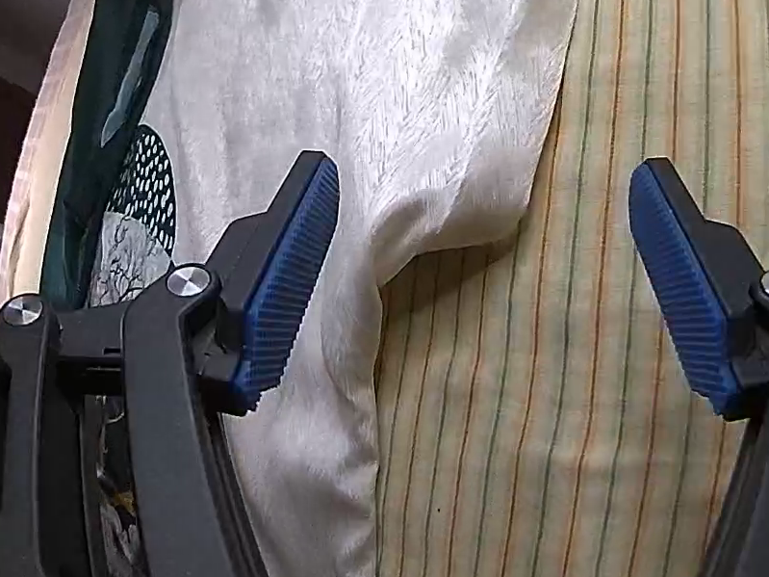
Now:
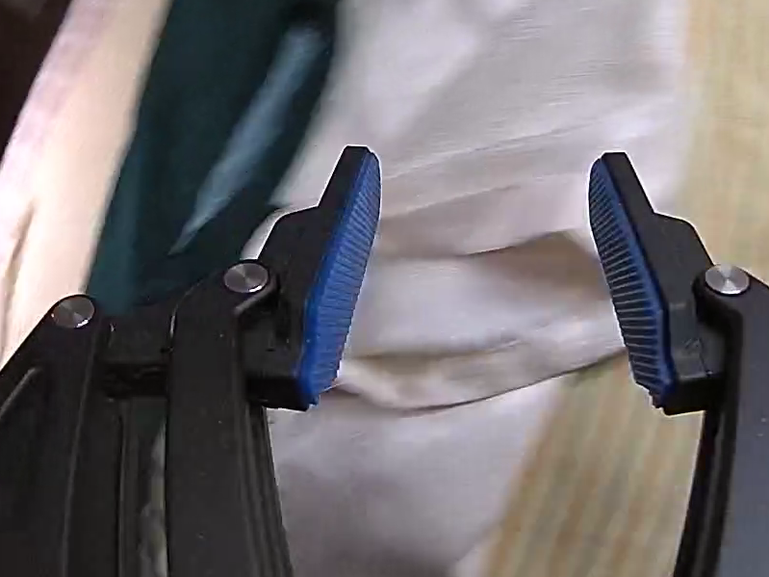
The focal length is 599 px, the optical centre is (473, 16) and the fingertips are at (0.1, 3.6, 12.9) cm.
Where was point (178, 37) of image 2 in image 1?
[95, 49]
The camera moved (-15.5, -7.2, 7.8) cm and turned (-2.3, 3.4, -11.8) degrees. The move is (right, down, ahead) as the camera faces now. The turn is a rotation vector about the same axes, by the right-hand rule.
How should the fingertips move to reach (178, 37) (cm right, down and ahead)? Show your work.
Same point in image 1: (95, 49)
Lens distortion: too large to triangulate
Depth by eye ≈ 32.8 cm
Right of the camera ≈ -17.7 cm
Down from the camera ≈ 1.3 cm
Offset = (right, down, depth) - fingertips = (-17.7, 1.3, 32.8) - (0.1, 3.6, 12.9) = (-17.8, -2.3, 19.9) cm
Between the fingers? no
